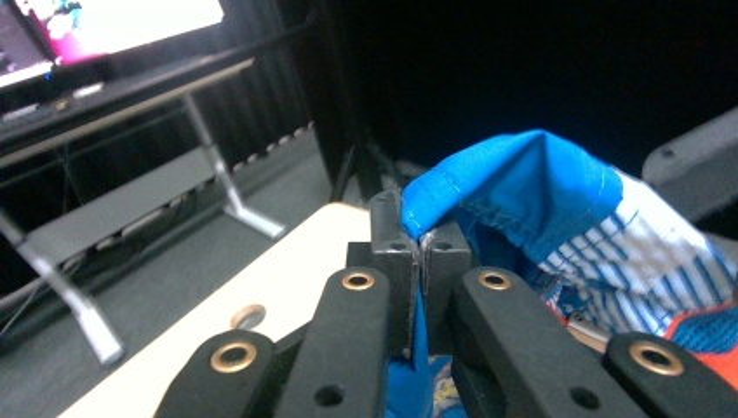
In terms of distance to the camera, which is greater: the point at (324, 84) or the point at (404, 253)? The point at (324, 84).
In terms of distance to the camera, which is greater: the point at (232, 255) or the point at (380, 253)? The point at (232, 255).
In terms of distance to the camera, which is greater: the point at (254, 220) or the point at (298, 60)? The point at (254, 220).
